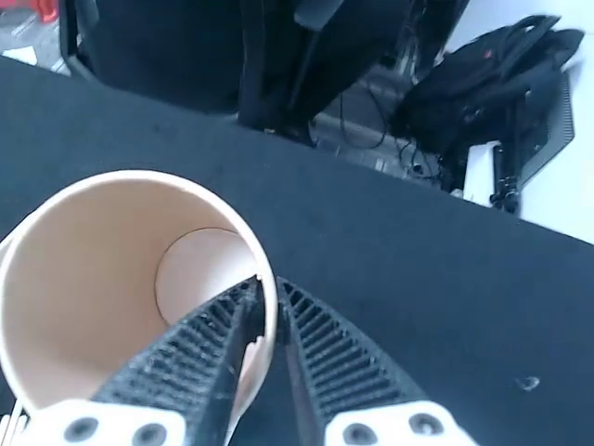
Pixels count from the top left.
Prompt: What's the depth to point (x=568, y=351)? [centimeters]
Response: Point (x=568, y=351) lies at roughly 37.8cm from the camera.

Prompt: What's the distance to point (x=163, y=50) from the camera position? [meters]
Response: The distance between the lens and point (x=163, y=50) is 0.724m.

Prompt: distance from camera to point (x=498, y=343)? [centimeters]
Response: Point (x=498, y=343) is at a depth of 37.7cm.

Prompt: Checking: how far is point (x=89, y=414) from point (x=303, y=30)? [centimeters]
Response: The estimated distance from point (x=303, y=30) to point (x=89, y=414) is 75.2cm.

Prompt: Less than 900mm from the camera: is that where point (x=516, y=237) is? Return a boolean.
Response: True

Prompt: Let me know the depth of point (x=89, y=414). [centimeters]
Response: Seen from the camera, point (x=89, y=414) lies at a depth of 6.8cm.

